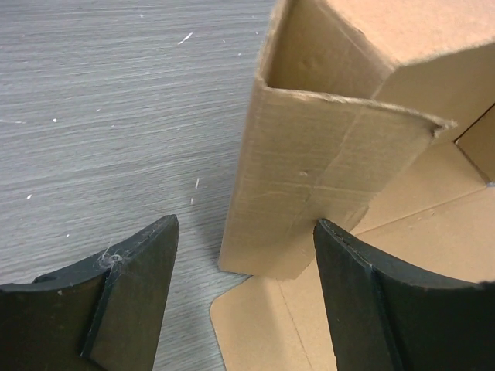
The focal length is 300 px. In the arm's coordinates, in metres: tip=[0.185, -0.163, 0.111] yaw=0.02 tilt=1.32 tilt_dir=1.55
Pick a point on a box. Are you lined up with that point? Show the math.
Box: pixel (425, 52)
Where the gripper would land if lowered straight down: (243, 221)
Gap right in the picture ≈ 0.041 m
Gap up in the picture ≈ 0.029 m
Picture right, in the arm's axes = (cos(yaw), sin(yaw)) = (cos(0.02), sin(0.02)) = (1.000, 0.020)
Picture up, in the arm's axes = (-sin(yaw), cos(yaw)) = (-0.020, 1.000)
Move = gap right * picture right + gap up * picture up = 0.041 * (1.000, 0.020) + 0.029 * (-0.020, 1.000) = (0.040, 0.030) m
Goal = tip + move = (0.185, -0.163) + (0.040, 0.030) = (0.225, -0.133) m
Length of the move = sqrt(0.040^2 + 0.030^2) = 0.050 m
Lined up (within 0.02 m)? 0.050 >= 0.02, so no
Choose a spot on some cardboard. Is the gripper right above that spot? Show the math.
Cardboard: pixel (322, 151)
Where the gripper would land if lowered straight down: (243, 221)
Gap right in the picture ≈ 0.016 m
Gap up in the picture ≈ 0.008 m
Picture right, in the arm's axes = (cos(yaw), sin(yaw)) = (cos(0.02), sin(0.02)) = (1.000, 0.020)
Picture up, in the arm's axes = (-sin(yaw), cos(yaw)) = (-0.020, 1.000)
Move = gap right * picture right + gap up * picture up = 0.016 * (1.000, 0.020) + 0.008 * (-0.020, 1.000) = (0.016, 0.008) m
Goal = tip + move = (0.185, -0.163) + (0.016, 0.008) = (0.201, -0.155) m
Length of the move = sqrt(0.016^2 + 0.008^2) = 0.018 m
Lined up (within 0.02 m)? 0.018 < 0.02, so yes
